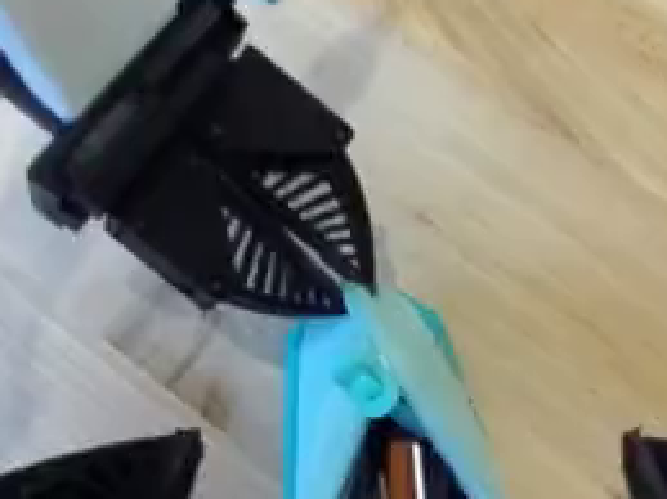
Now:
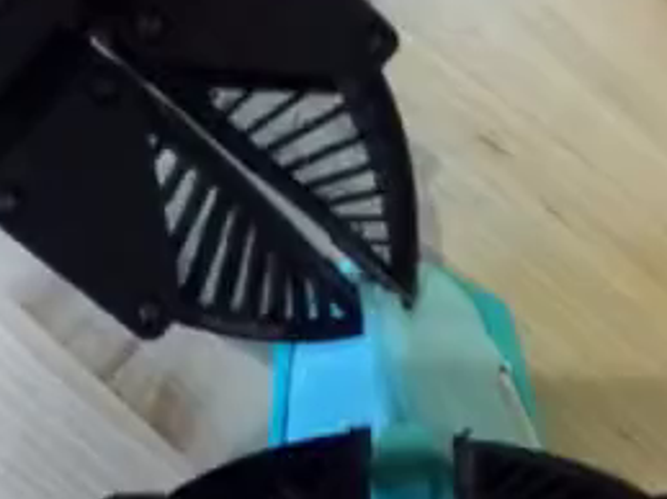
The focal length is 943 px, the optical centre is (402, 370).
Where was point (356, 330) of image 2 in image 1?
[341, 310]
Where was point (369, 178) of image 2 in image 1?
[341, 217]
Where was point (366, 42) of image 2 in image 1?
[335, 134]
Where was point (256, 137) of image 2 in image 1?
[276, 193]
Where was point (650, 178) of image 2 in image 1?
[528, 232]
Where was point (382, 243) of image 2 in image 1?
[352, 256]
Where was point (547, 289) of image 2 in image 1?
[466, 307]
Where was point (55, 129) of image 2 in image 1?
[168, 179]
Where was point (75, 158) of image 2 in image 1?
[179, 194]
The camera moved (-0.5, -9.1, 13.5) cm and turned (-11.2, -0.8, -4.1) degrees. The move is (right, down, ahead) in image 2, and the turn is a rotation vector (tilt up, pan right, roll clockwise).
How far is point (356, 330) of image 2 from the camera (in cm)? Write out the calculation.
Same point in image 1: (341, 310)
Lens distortion: small
Corrected for the turn = (341, 310) rotated by (11.2, 0.8, 4.1) degrees = (364, 116)
Disparity in y = 116 - 330 = -214 px
Pixels from centre = 116 - 370 = -254 px
Depth = (focal length × move down - pixels from centre × move ahead) / disparity = (943 × (-9.1) - (-254) × 13.5) / (-214) = (-8581.3 - (-3429)) / (-214) = -5152.3 / (-214) = 24.1 cm
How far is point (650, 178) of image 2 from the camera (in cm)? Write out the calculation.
Same point in image 1: (528, 232)
Lens distortion: small
Corrected for the turn = (528, 232) rotated by (11.2, 0.8, 4.1) degrees = (565, 46)
Disparity in y = 46 - 178 = -132 px
Pixels from centre = 46 - 370 = -324 px
Depth = (focal length × move down - pixels from centre × move ahead) / disparity = (943 × (-9.1) - (-324) × 13.5) / (-132) = (-8581.3 - (-4374)) / (-132) = -4207.3 / (-132) = 31.9 cm
